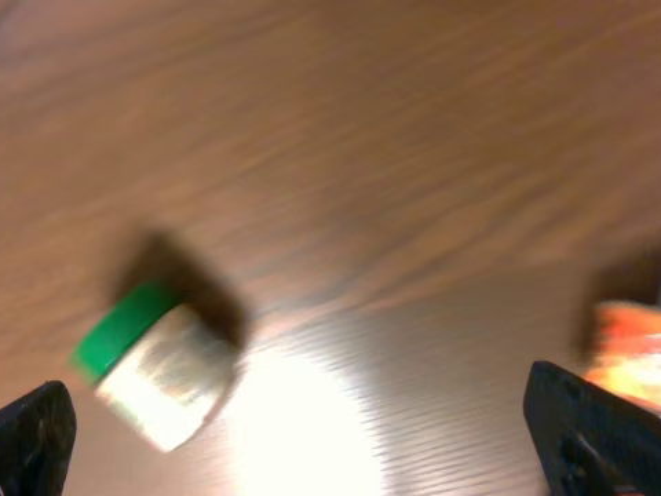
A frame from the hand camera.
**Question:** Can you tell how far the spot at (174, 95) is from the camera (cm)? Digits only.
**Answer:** 27.4

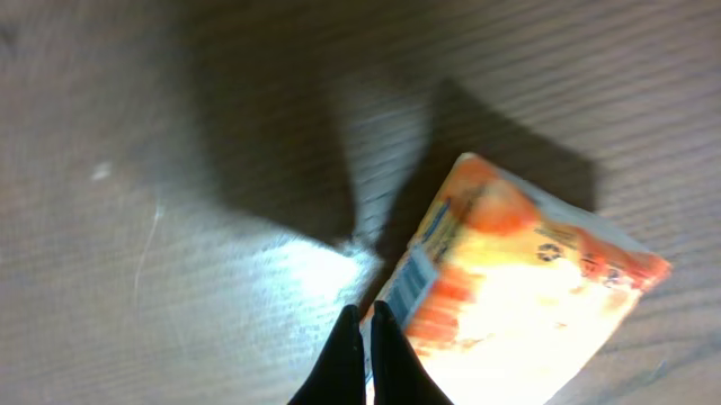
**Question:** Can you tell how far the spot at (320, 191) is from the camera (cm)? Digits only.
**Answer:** 10.3

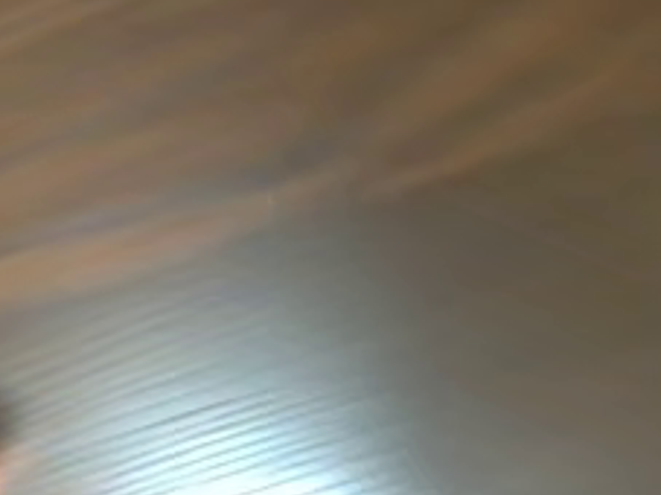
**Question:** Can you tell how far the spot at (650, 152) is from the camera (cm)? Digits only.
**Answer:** 27.9

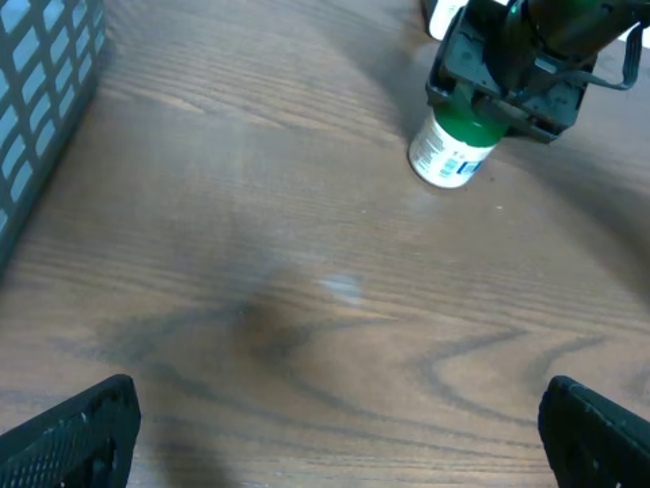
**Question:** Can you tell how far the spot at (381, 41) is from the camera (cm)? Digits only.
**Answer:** 52.3

